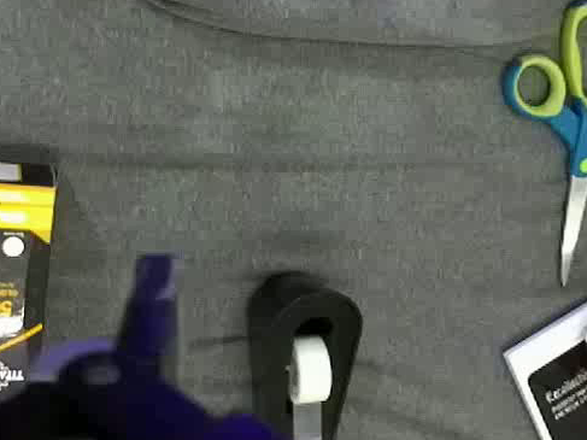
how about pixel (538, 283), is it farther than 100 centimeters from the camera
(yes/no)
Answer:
no
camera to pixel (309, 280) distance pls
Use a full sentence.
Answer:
The range from the camera to pixel (309, 280) is 57.8 centimeters.
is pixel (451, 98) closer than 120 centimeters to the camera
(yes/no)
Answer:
yes
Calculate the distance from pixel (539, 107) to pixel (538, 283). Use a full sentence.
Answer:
Measured point to point, pixel (539, 107) and pixel (538, 283) are 13.6 centimeters apart.
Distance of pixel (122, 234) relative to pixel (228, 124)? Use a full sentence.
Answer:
The vector from pixel (228, 124) to pixel (122, 234) has a length of 9.8 centimeters.
